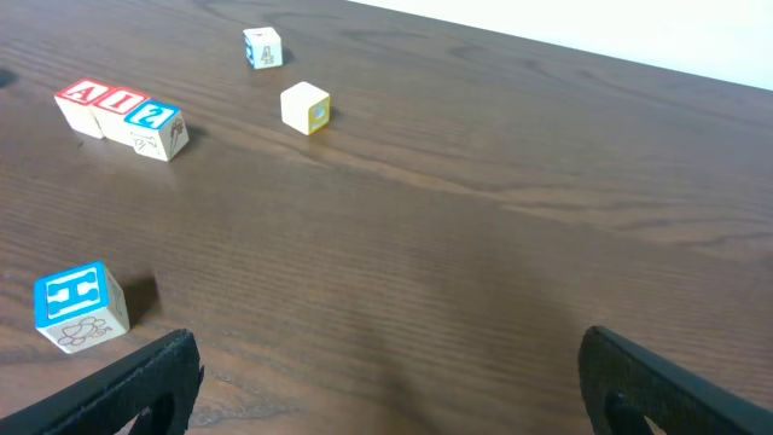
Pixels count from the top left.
Operator: In which direction and by how much should the end effector translate sideways to align with the white block at 304,98, in cm?
Robot: left by 6.7
Operator: From what the wrist cam shows, up or down to be dead-on the white block at 304,98?
Robot: up
Operator: can u tell if the blue-lettered block at 81,315 is left or right of gripper
Robot: left
Operator: How deep is the white block at 304,98 relative to the fingertips, in the gripper's pointing direction, in cm? Digits only.
Robot: 26.6
Operator: From the tips of the fingers, how far forward along the approach axis is the blue-lettered block at 81,315, in cm? Digits only.
Robot: 7.8
